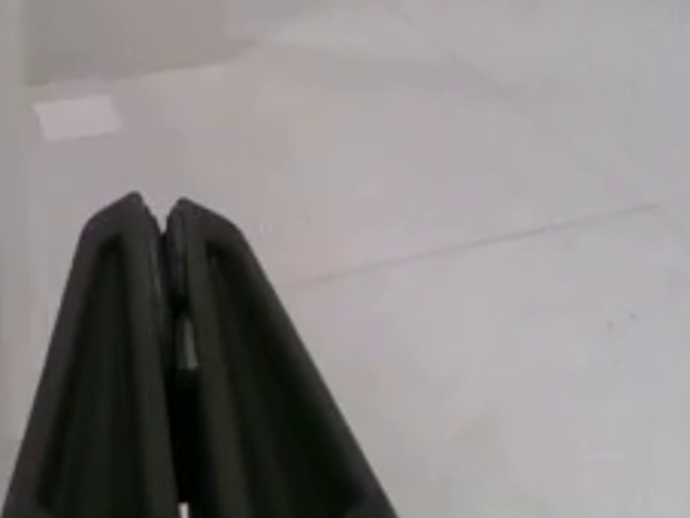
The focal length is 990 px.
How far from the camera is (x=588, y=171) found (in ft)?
4.379

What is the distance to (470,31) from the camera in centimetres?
157.5

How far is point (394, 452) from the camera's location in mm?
949

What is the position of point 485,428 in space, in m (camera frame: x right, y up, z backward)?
(0.122, -0.160, -0.992)

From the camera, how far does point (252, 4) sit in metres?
1.555

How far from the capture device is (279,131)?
4.313 ft

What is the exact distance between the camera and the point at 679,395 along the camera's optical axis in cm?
106.9

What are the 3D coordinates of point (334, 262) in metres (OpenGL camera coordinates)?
(-0.019, -0.004, -1.137)

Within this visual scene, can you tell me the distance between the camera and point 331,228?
1181mm

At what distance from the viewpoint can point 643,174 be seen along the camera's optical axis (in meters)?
1.350

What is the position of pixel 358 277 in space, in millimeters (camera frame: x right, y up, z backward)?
(7, -21, -1126)

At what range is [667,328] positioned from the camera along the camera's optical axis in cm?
113.9
